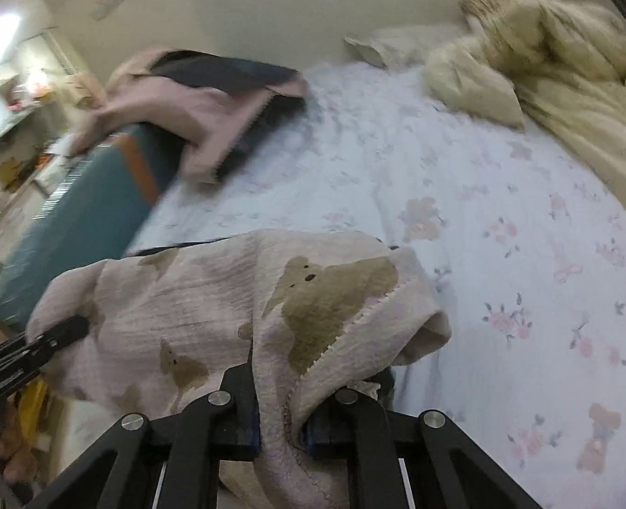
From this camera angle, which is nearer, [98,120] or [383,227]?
[383,227]

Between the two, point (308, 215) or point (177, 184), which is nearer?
point (308, 215)

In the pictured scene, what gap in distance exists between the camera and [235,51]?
0.961 meters

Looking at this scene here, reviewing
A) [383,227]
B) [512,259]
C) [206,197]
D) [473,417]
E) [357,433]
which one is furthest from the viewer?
[206,197]

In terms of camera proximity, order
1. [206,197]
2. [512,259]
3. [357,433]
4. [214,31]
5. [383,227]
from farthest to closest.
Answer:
[214,31] > [206,197] > [383,227] > [512,259] > [357,433]

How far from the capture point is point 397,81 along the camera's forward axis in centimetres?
65.7

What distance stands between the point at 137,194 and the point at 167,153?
0.161 metres

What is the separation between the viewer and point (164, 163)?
0.621 metres

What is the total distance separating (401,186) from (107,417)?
46.9cm

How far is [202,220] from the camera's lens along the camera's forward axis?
0.477 meters

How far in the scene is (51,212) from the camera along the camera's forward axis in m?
0.326

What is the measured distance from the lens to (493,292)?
0.235 m

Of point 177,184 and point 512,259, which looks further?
point 177,184

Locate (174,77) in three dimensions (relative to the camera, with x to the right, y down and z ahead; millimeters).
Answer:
(-352, -483, 594)

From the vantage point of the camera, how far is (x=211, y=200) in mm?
515

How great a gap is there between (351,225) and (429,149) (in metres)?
0.201

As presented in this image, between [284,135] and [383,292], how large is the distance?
0.602 m

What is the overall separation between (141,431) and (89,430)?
12.84 inches

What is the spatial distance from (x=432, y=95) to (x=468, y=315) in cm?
53.2

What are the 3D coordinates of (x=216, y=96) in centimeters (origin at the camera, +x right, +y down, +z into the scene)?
(-21.0, -37.0, 56.5)

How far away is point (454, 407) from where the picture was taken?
0.187 m

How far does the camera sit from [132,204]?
511 mm

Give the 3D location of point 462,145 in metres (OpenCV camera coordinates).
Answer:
(0.244, -0.178, 0.396)
